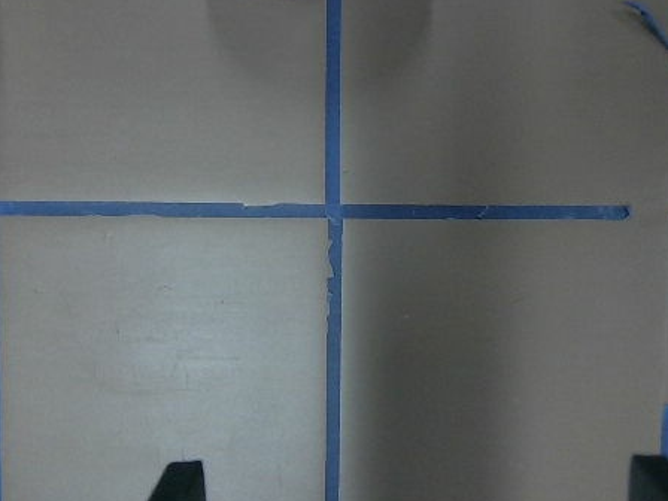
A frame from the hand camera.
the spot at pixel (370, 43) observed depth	472 mm
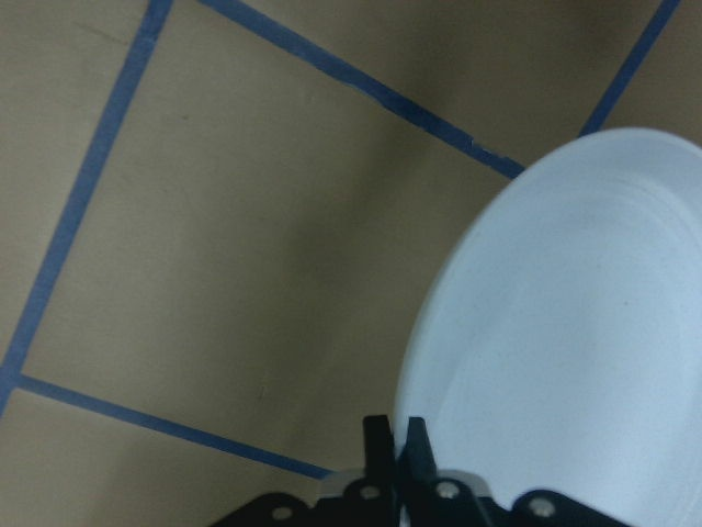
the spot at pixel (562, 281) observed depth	193 mm
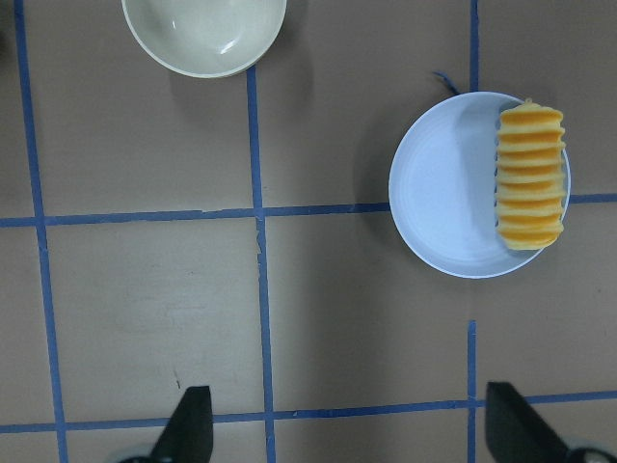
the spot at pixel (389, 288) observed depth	518 mm
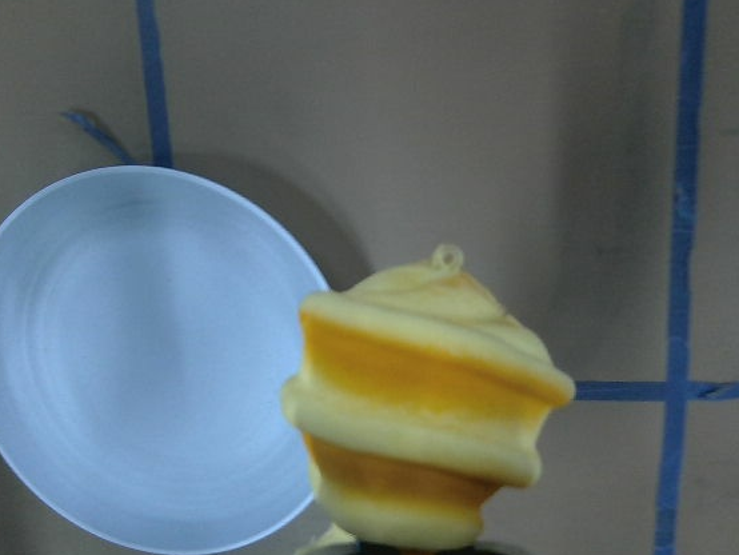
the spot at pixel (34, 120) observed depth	310 mm
